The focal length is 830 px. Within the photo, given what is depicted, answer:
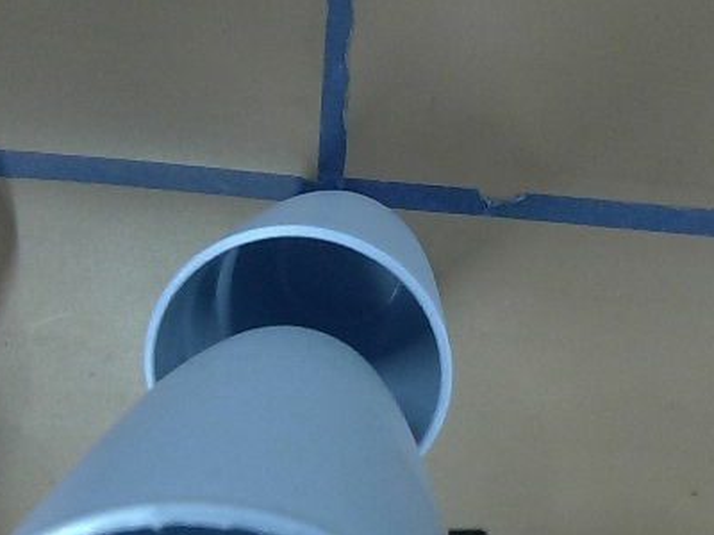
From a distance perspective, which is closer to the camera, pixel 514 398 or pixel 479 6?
pixel 479 6

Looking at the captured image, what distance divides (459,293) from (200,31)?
0.430 ft

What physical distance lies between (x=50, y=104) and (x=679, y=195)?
0.226 meters

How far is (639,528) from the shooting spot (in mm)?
327

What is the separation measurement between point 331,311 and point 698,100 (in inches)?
5.79

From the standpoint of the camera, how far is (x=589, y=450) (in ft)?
1.048

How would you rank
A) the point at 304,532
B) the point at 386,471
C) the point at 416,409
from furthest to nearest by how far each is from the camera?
the point at 416,409, the point at 386,471, the point at 304,532

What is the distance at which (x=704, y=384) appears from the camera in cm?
30.7

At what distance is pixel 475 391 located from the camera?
318 mm

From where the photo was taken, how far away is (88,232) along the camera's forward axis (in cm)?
31.6

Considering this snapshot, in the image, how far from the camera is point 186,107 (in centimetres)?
29.9

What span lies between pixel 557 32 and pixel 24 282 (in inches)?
8.58

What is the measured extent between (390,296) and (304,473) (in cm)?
18.0

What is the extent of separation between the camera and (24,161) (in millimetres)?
310

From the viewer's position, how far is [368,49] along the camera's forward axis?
28.6 centimetres

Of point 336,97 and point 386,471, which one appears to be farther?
point 336,97

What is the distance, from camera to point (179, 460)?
0.403 feet

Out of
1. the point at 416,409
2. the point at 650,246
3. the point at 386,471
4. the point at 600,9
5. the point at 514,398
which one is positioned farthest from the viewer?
the point at 514,398

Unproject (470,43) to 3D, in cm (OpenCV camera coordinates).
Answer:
(3.9, -7.6, 28.2)

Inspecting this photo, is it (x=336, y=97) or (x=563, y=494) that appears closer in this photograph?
(x=336, y=97)

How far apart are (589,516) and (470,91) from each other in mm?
174

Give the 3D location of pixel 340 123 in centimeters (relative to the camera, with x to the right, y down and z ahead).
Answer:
(-0.6, -5.1, 29.5)

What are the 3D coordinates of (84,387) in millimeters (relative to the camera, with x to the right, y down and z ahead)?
(-109, 48, 334)
